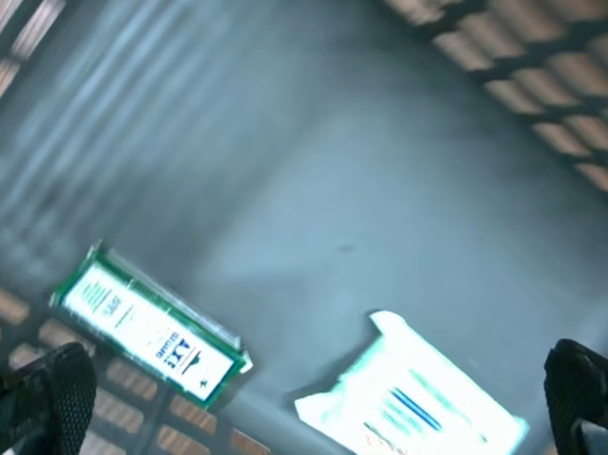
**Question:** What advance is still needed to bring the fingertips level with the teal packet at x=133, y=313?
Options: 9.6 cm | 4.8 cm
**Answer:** 9.6 cm

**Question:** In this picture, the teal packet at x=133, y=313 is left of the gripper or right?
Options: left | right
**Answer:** left

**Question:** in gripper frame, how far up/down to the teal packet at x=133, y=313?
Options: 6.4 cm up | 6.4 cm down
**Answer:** 6.4 cm down

